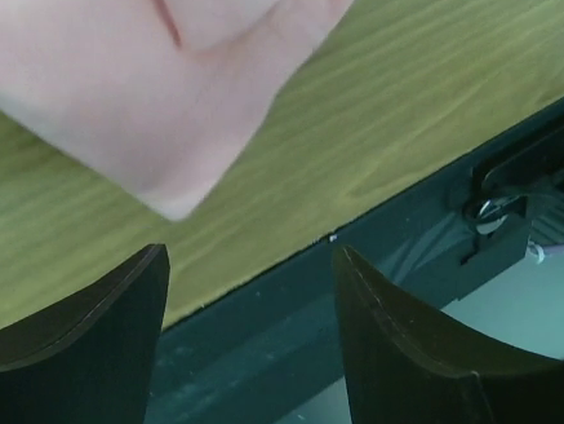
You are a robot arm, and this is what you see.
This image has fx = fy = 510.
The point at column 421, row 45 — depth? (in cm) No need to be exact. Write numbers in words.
twenty-two centimetres
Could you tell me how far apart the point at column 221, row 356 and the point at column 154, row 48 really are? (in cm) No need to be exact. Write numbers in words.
seventeen centimetres
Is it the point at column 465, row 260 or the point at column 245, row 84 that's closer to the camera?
the point at column 245, row 84
